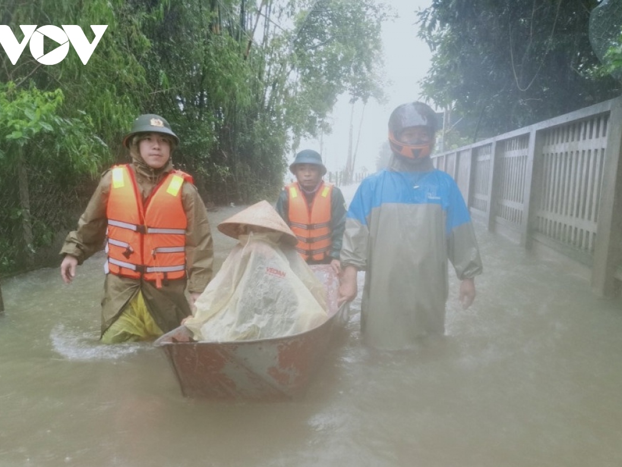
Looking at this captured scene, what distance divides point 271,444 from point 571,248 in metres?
4.87

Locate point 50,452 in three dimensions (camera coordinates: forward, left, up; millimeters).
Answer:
(2616, 1333, -1118)

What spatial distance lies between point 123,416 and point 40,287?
3616mm

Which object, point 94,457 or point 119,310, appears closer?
point 94,457

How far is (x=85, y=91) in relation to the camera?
6.35 m

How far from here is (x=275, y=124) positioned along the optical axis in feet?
59.9

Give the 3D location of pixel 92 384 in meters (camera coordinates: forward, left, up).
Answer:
(3.44, 1.47, -1.01)

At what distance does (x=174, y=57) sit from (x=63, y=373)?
7700 millimetres

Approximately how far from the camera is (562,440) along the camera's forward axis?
106 inches

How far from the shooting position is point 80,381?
3482 mm

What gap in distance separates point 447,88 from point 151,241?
12.3 metres

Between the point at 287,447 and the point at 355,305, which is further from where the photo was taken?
the point at 355,305

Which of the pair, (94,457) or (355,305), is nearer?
(94,457)

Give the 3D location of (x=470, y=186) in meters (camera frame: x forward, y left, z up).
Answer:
(12.56, -3.98, 1.17)

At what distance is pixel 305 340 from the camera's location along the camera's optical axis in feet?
8.90

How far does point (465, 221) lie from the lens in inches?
146

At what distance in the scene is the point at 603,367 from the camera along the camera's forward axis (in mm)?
3669

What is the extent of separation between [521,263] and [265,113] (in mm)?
12179

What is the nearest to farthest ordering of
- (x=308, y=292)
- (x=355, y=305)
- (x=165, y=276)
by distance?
(x=308, y=292), (x=165, y=276), (x=355, y=305)

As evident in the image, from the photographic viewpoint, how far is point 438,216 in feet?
12.1

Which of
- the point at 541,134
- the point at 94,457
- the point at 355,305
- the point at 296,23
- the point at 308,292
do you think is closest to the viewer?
the point at 94,457

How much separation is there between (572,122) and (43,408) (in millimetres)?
6274

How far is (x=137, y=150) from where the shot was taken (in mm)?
3698
